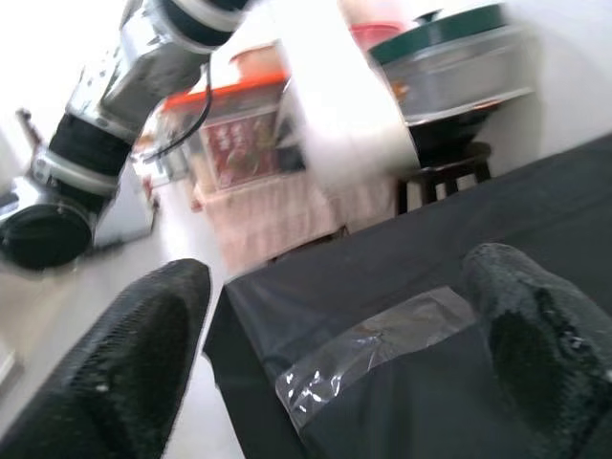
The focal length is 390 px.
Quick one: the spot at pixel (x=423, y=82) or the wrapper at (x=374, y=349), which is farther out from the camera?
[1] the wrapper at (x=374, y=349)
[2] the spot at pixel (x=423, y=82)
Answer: [2] the spot at pixel (x=423, y=82)
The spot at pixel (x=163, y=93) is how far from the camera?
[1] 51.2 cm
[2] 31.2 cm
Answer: [2] 31.2 cm
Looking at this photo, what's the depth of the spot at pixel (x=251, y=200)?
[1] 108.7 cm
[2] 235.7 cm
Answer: [1] 108.7 cm
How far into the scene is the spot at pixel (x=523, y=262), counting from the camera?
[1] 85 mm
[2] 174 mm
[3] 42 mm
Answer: [1] 85 mm
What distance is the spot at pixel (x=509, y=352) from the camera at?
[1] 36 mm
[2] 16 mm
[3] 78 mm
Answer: [3] 78 mm
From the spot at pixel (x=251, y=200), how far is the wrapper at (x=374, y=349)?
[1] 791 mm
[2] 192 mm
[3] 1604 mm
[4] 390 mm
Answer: [1] 791 mm
